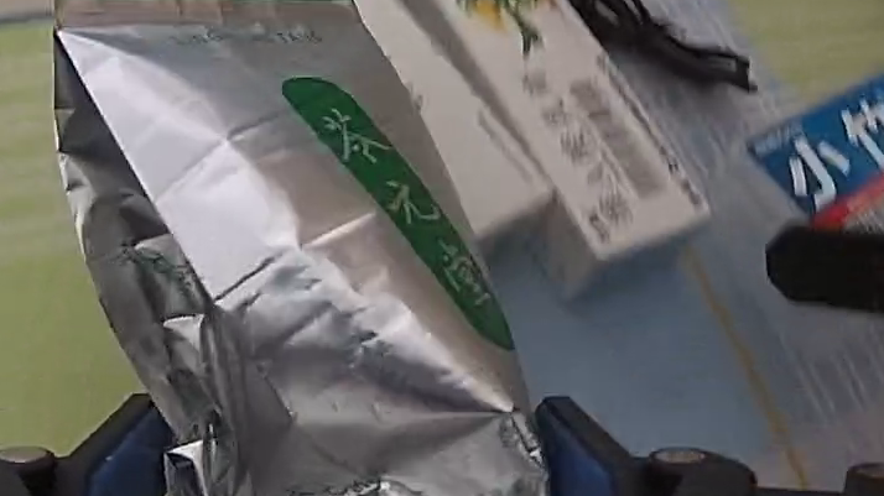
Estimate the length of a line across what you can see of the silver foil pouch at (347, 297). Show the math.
Physical span ≈ 5.1 cm
Edges: (129, 357), (479, 262)
Span in pixels = √((479 − 129)² + (357 − 262)²) = 363 px
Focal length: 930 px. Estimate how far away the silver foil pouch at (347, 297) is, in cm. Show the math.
Depth = focal length × physical span / span in pixels = 930 × 5.1 / 363 = 13.1 cm
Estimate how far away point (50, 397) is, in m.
0.19
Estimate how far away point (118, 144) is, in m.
0.13
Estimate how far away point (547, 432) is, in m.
0.12
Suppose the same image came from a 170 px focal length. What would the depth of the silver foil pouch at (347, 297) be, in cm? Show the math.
Depth = focal length × physical span / span in pixels = 170 × 5.1 / 363 = 2.4 cm
